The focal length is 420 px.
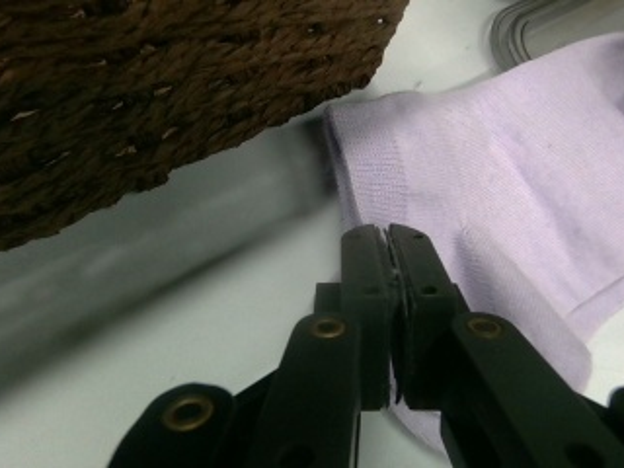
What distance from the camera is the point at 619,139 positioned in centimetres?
14.9

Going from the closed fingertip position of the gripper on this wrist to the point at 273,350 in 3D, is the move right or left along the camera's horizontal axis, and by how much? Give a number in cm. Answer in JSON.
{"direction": "left", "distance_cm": 2.8}

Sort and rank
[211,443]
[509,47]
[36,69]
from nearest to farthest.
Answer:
[211,443], [36,69], [509,47]

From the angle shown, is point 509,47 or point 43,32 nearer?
point 43,32

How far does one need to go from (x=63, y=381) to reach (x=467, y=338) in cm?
9.0

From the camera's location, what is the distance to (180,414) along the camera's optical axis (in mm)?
57

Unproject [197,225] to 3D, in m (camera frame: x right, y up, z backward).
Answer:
(-0.031, 0.002, -0.119)

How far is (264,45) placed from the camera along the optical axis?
100 millimetres

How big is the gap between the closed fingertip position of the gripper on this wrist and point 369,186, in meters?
0.020

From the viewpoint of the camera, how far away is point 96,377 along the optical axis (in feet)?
0.333

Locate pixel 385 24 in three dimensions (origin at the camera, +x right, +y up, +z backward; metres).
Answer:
(0.022, 0.062, -0.123)

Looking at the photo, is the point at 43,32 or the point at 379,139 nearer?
the point at 43,32

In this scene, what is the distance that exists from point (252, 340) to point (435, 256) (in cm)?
5.4

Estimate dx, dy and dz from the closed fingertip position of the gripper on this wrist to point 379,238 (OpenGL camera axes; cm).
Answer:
(-0.3, 0.5, 1.6)

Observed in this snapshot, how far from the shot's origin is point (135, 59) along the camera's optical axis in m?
0.083

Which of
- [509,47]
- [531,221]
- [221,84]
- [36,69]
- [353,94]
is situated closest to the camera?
[36,69]

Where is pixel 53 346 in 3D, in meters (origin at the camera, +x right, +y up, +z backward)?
(-0.060, -0.026, -0.102)

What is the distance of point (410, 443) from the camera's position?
0.099 meters

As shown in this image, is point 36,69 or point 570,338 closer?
point 36,69

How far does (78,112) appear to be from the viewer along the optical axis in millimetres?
86

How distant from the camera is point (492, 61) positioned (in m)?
0.168

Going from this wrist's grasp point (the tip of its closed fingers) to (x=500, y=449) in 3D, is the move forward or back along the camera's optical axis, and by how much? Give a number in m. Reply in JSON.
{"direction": "back", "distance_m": 0.061}

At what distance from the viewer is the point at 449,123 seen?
0.127 metres

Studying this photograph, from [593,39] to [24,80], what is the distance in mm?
188

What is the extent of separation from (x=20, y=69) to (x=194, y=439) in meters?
0.065

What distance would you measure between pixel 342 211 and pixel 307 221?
0.011 metres

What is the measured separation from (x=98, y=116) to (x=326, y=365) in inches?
2.72
